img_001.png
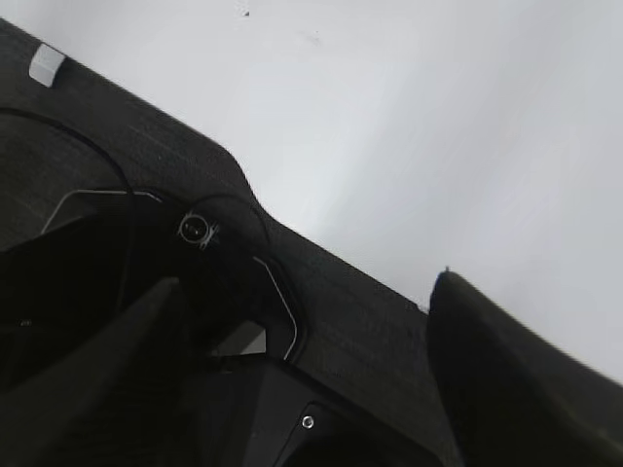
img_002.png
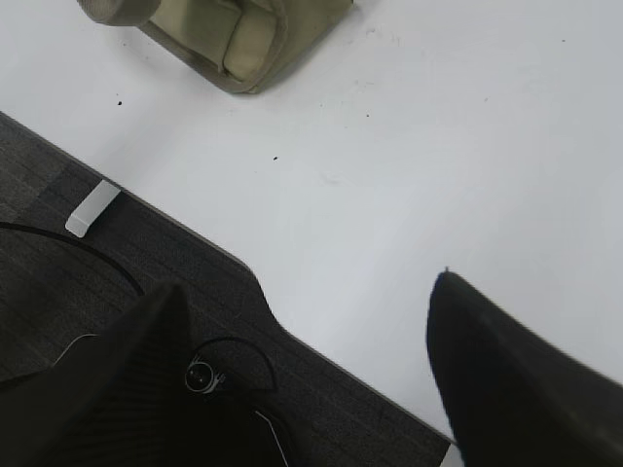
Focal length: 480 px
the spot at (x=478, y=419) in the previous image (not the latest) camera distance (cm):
9.3
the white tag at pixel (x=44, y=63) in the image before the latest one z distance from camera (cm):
105.6
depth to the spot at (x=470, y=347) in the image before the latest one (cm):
9.5
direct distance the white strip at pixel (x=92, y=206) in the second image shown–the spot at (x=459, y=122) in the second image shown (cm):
102.6
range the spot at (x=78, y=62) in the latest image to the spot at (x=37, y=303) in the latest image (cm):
89.6
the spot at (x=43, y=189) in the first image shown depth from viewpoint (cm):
108.7
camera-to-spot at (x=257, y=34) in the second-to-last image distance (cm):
31.0
